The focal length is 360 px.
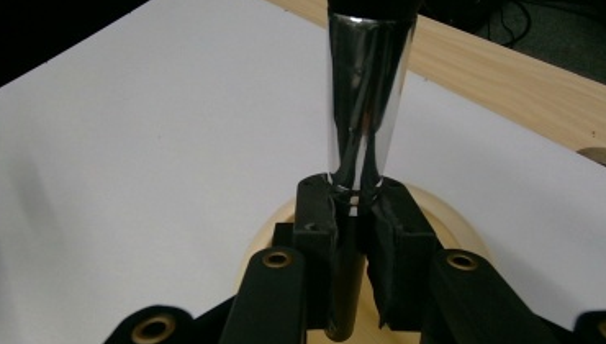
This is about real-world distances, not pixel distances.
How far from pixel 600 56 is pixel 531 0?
1.216 ft

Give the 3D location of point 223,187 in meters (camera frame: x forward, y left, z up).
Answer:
(0.290, 0.064, -0.013)

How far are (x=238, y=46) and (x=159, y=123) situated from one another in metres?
0.12

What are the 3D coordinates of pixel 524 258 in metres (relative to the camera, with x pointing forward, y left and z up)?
(0.208, -0.133, -0.052)

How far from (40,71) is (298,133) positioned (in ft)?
1.23

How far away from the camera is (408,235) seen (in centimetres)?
7.2

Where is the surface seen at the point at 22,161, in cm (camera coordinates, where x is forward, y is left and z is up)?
(36.7, 28.5, 1.1)

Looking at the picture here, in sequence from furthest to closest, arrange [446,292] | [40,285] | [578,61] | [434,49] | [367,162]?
1. [578,61]
2. [434,49]
3. [40,285]
4. [367,162]
5. [446,292]

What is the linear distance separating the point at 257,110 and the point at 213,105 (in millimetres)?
50

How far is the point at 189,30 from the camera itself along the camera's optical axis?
441mm

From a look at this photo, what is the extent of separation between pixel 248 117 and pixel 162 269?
0.15m

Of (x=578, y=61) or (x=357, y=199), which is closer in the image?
(x=357, y=199)

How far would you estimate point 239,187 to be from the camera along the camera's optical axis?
28.6 centimetres

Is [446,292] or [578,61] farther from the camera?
[578,61]

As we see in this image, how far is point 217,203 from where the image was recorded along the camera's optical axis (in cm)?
28.2

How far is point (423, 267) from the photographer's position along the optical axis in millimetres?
73

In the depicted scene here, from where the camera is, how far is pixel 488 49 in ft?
1.13

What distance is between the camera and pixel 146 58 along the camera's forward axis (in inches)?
16.74

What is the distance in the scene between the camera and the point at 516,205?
8.96 inches

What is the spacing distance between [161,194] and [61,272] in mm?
94

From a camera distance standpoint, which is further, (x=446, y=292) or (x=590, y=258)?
(x=590, y=258)

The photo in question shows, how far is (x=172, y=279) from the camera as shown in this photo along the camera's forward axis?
0.25 metres

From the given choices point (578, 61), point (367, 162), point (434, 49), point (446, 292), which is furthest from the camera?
point (578, 61)
